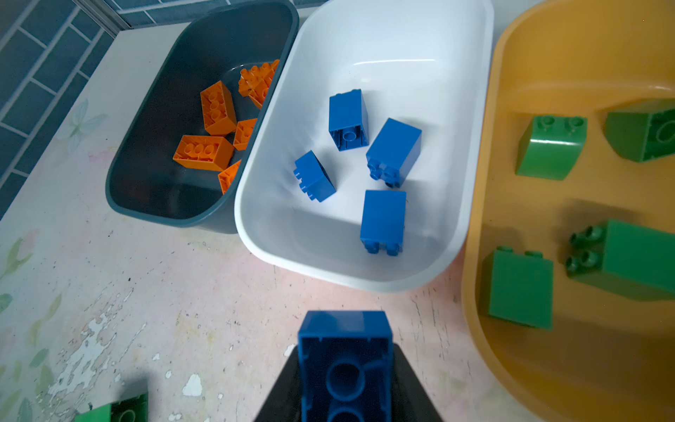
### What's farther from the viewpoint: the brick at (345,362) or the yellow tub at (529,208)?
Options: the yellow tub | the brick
the yellow tub

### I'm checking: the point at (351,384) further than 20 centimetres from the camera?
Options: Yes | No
No

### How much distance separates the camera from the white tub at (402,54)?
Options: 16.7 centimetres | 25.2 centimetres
25.2 centimetres

